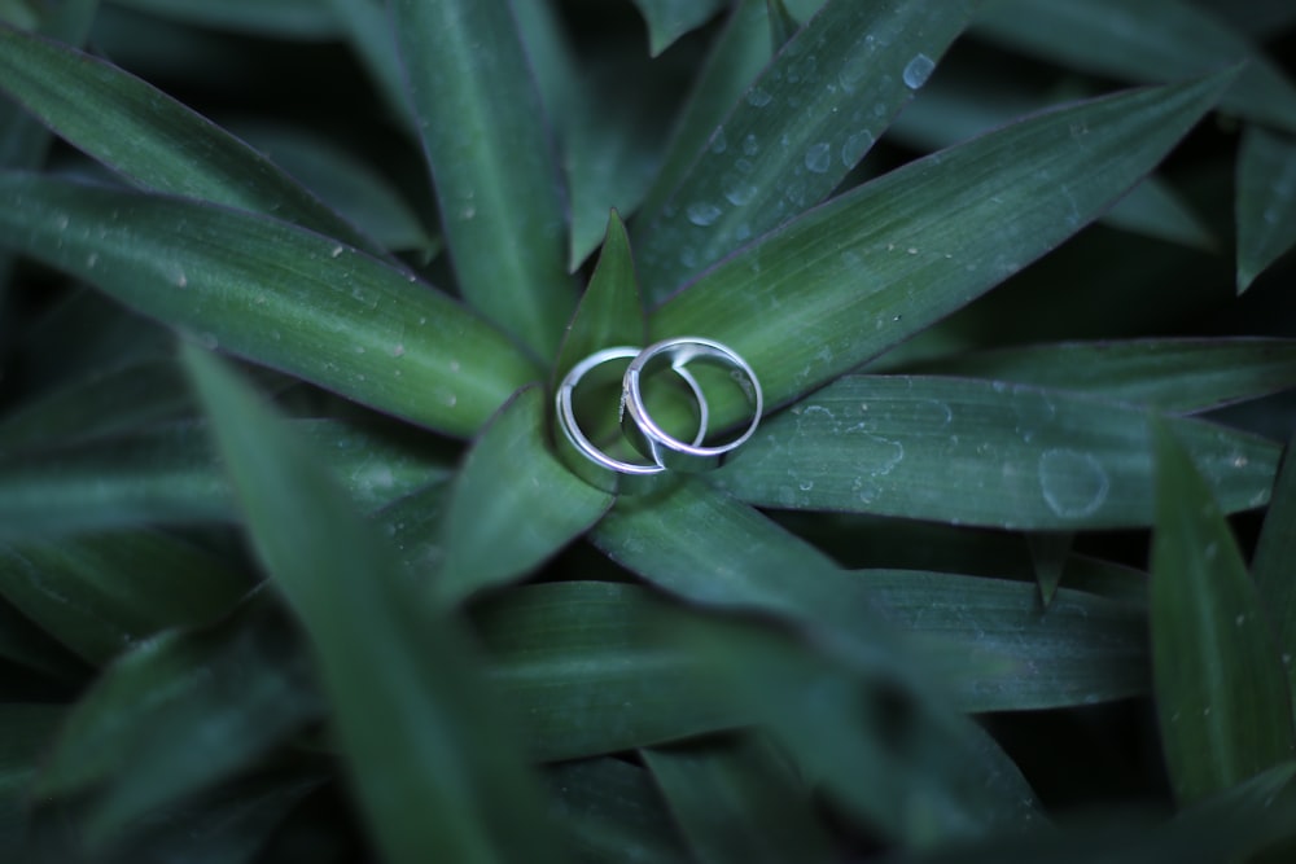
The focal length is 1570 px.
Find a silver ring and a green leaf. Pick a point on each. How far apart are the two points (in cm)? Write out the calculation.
Silver ring: at (595, 456), depth ≈ 21.5 cm
Green leaf: at (925, 240), depth ≈ 22.3 cm
Offset in the image plane ≈ 5.6 cm
Depth offset = 22.3 − 21.5 = 0.8 cm
Total distance = √(offset in the image plane² + depth offset²) = √(5.6² + 0.8²) = 5.7 cm
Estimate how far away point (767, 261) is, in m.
0.225
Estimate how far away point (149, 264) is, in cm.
21.3
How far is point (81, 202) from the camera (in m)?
0.213
